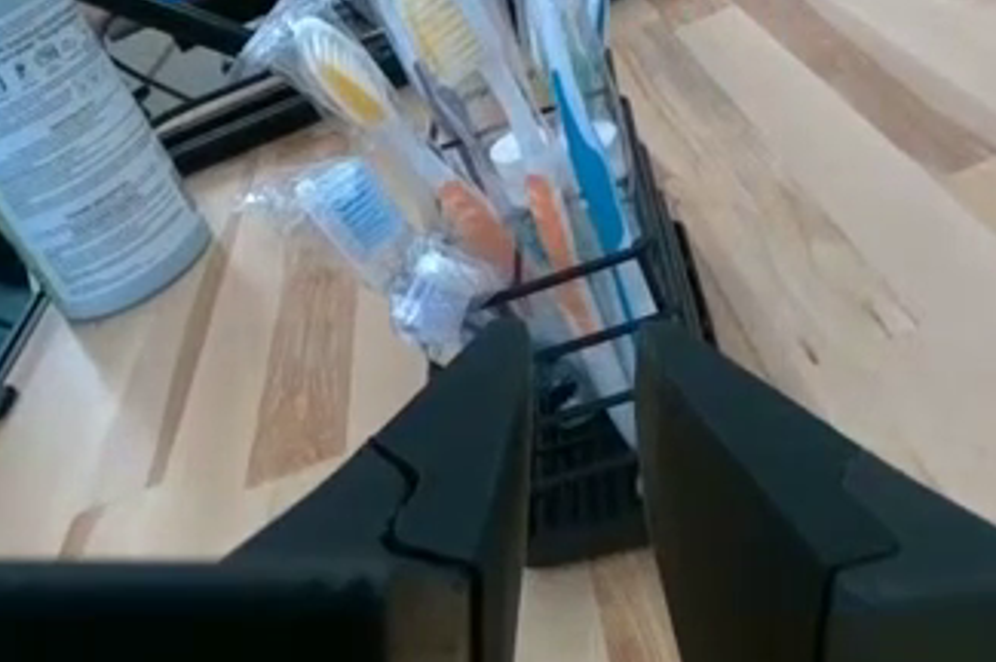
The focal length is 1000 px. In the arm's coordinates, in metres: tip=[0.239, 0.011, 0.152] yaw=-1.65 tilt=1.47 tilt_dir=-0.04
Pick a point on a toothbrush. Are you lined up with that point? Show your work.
Toothbrush: pixel (341, 65)
Spot straight below the gripper: below the picture
Error right in the picture ~ -0.045 m
Error up in the picture ~ 0.128 m
Picture right, in the arm's axes = (cos(yaw), sin(yaw)) = (cos(-1.65), sin(-1.65)) = (-0.079, -0.997)
Picture up, in the arm's axes = (-sin(yaw), cos(yaw)) = (0.997, -0.079)
Move = error right * picture right + error up * picture up = -0.045 * (-0.079, -0.997) + 0.128 * (0.997, -0.079) = (0.131, 0.035) m
New position = tip + move = (0.239, 0.011) + (0.131, 0.035) = (0.370, 0.046) m
Length of the move = sqrt(0.131**2 + 0.035**2) = 0.136 m
Lined up (within 0.02 m)? 0.136 >= 0.02, so no
